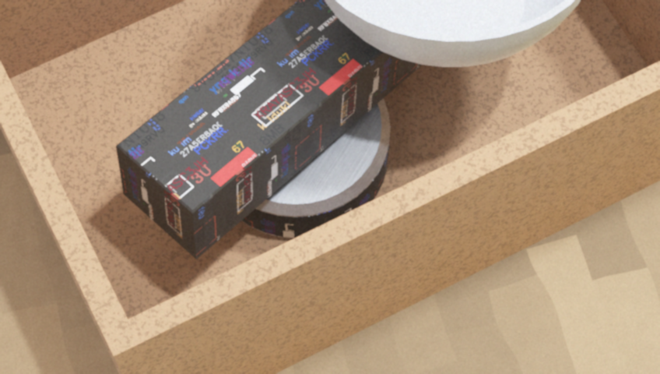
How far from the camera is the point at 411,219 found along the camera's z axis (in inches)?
23.27

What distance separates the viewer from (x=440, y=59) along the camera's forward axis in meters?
0.605

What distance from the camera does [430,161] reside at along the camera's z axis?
2.358 feet

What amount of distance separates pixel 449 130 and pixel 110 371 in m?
0.194

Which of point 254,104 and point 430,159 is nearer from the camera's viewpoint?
point 254,104

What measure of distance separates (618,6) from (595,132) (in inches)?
5.81

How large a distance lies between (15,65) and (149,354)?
21.0 cm

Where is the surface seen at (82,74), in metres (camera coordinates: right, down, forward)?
(-0.119, -0.054, 0.737)

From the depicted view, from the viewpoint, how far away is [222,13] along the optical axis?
75.0cm

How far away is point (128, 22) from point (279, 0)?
7.5 cm

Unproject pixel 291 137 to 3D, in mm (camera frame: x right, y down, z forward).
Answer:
(-16, -21, 638)

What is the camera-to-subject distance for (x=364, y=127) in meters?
0.687

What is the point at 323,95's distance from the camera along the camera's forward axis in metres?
0.641

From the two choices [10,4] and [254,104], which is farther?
[10,4]

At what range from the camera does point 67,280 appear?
69.9cm

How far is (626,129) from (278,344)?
170 mm

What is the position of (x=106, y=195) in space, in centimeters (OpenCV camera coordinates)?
(-10.4, 0.4, 71.2)

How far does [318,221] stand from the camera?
2.244 ft

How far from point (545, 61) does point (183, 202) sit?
0.217m

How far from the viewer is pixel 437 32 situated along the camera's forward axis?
0.650 meters
